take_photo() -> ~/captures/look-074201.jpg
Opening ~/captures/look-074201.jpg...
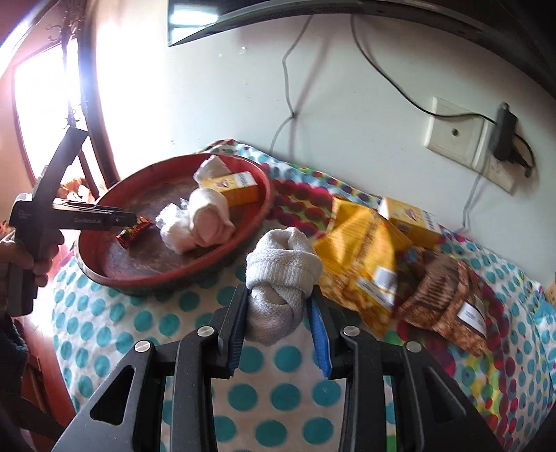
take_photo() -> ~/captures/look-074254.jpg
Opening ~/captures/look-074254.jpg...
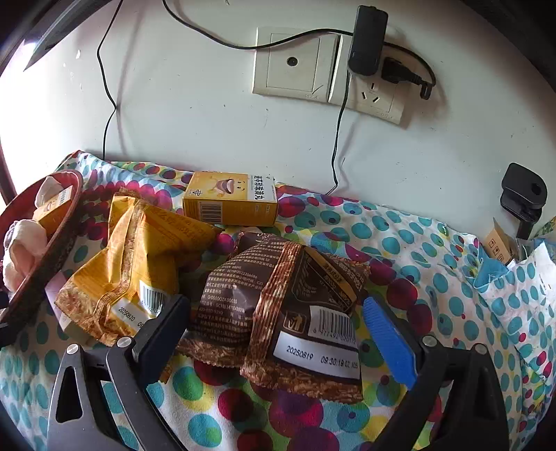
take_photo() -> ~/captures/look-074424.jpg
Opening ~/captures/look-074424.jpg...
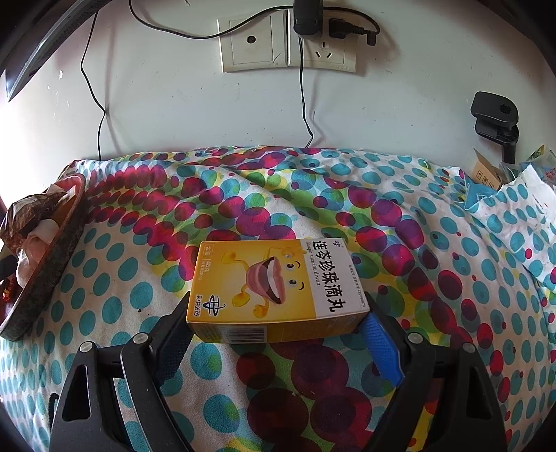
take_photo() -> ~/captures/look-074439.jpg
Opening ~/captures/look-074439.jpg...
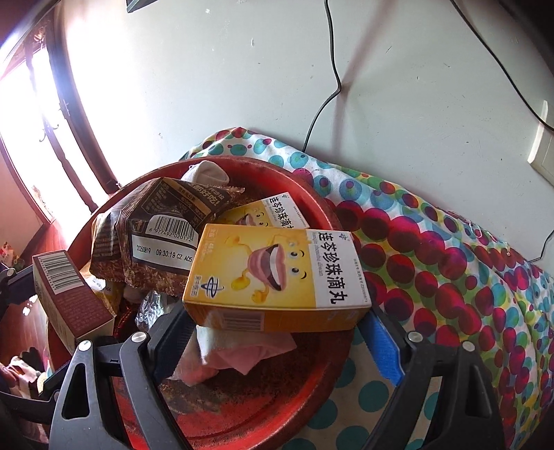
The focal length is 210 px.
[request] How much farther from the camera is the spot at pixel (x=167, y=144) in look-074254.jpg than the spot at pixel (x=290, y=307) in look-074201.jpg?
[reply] 10.9 cm
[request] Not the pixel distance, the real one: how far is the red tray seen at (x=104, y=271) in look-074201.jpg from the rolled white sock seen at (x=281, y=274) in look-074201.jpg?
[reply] 26.0 cm
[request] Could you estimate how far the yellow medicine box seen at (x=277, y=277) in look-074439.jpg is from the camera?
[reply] 8.7 cm
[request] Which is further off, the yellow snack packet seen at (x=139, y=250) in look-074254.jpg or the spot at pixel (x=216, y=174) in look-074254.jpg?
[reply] the spot at pixel (x=216, y=174) in look-074254.jpg
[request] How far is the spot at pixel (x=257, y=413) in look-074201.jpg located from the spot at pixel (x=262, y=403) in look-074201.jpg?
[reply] 0.9 cm
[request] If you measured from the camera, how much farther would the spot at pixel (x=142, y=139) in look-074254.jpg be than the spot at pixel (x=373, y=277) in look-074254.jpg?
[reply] 5.7 cm
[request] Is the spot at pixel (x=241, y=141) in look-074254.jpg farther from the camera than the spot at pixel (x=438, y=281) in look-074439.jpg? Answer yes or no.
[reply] yes
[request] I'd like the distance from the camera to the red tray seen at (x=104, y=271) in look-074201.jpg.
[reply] 21.1 cm
